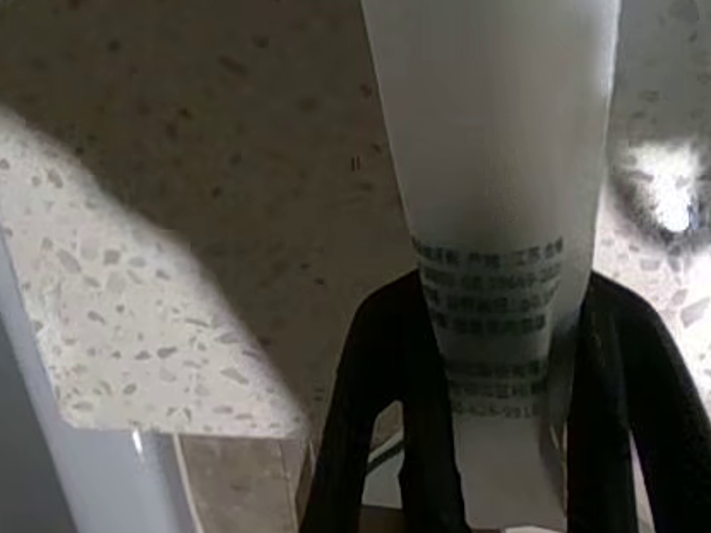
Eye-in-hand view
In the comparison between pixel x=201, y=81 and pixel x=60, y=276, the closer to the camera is pixel x=201, y=81.
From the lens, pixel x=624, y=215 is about 20.5 centimeters away.
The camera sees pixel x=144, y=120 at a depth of 21.3 centimeters.
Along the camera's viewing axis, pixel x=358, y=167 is 21.2 centimeters out.
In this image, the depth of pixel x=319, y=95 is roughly 20.5 centimeters.
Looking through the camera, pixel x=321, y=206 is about 21.8 centimeters away.
